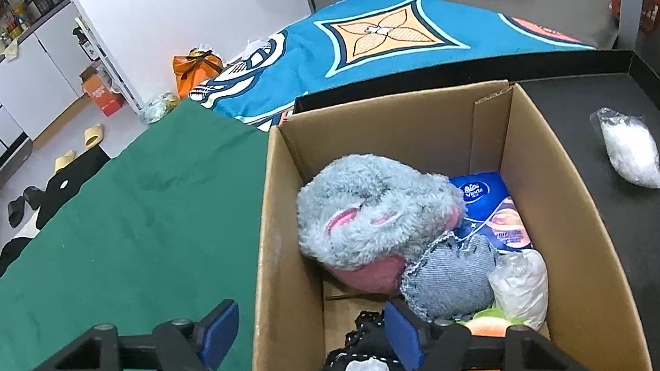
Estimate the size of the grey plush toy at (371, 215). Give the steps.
Real size ≈ 7.5 cm
Edges: (325, 266), (414, 169)
Size in pixels = √((414 − 325)² + (266 − 169)²) = 132 px
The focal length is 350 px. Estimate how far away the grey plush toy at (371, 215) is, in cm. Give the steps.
Depth = focal length × real size / size in pixels = 350 × 7.5 / 132 = 19.9 cm
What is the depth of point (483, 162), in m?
0.226
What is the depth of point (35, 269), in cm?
39.3
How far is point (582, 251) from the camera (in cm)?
13.2
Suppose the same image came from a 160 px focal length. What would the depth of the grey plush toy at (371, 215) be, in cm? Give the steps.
Depth = focal length × real size / size in pixels = 160 × 7.5 / 132 = 9.1 cm
